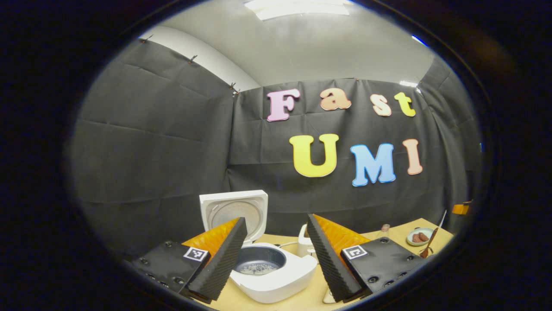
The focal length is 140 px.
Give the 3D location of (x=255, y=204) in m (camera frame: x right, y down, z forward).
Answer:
(-0.081, 0.214, 0.514)

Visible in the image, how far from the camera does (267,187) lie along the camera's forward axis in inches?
40.34

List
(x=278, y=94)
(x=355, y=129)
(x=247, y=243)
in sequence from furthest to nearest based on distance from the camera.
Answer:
1. (x=278, y=94)
2. (x=355, y=129)
3. (x=247, y=243)

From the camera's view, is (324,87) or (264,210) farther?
(324,87)

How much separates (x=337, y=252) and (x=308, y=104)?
1.18 m

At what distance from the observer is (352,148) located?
2.823 feet

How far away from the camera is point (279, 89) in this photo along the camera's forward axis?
4.013ft

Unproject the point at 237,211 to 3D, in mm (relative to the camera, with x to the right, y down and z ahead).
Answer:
(-148, 238, 484)

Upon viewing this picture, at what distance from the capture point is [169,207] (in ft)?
2.05

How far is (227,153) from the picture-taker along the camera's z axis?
1223 mm

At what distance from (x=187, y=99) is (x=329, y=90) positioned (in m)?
1.18

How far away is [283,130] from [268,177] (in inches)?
17.22

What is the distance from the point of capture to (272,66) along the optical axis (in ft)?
7.61

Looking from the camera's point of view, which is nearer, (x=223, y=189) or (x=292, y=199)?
(x=292, y=199)

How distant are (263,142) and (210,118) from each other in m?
0.54

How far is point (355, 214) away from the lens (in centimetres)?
76.6

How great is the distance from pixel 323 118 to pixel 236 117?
0.85m

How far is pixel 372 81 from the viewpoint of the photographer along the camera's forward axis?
0.84m

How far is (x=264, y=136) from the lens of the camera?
1.14 meters

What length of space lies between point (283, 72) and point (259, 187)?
274.2cm

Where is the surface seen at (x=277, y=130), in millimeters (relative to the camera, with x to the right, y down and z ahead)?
(14, -254, 1113)

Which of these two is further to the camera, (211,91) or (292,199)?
(211,91)

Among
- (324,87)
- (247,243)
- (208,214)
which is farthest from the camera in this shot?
(324,87)
